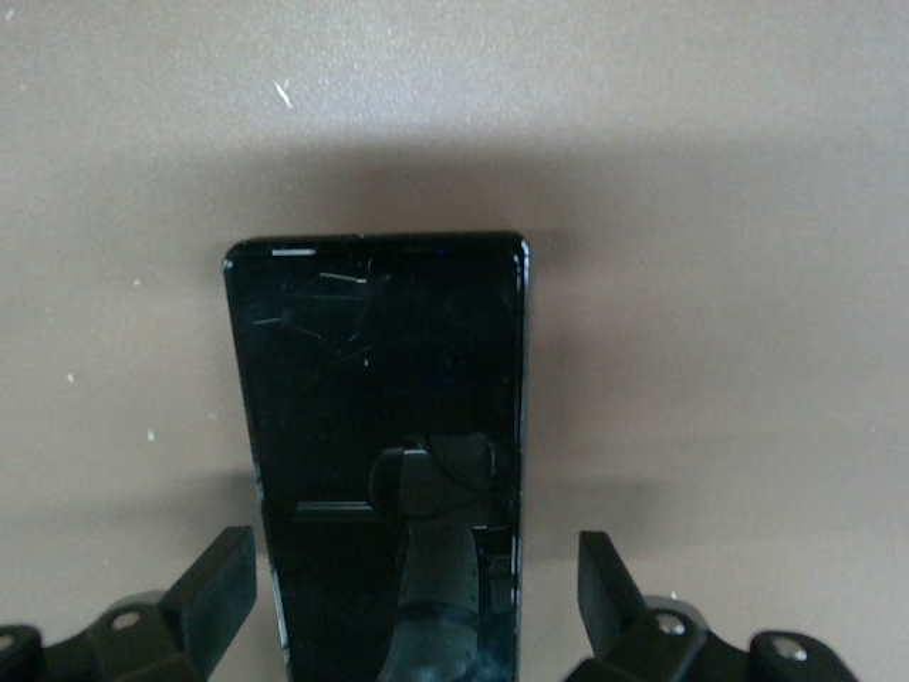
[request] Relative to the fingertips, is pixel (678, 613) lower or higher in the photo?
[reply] lower
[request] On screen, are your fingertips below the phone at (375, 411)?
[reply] yes
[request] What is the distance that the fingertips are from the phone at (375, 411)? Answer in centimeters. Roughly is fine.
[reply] 6
